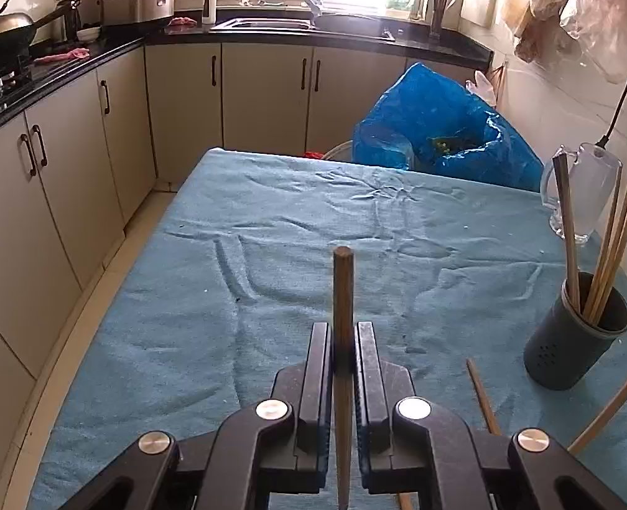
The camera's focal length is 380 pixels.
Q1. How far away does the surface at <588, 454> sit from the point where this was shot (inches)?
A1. 10.2 in

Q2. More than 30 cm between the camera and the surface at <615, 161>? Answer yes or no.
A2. Yes

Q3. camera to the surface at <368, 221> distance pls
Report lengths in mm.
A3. 514 mm

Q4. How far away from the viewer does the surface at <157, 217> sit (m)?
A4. 1.672 m

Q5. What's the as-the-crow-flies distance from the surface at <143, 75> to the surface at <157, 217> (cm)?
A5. 64.8 cm

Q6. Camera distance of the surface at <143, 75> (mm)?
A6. 1395 mm

